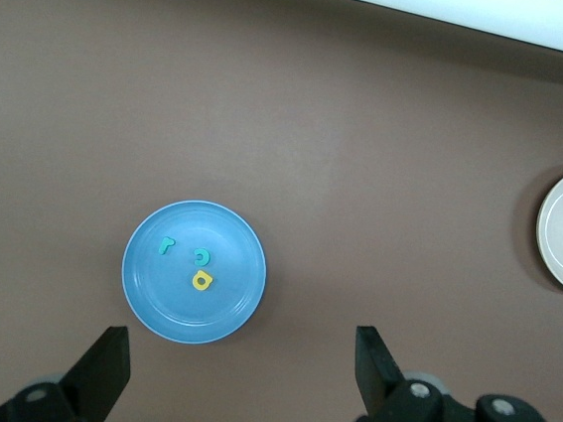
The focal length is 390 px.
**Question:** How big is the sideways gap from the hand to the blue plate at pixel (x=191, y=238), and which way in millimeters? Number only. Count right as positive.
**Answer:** -101

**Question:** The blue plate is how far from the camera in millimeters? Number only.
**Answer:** 553

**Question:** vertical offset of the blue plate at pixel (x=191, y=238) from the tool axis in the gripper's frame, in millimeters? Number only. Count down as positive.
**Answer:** 45

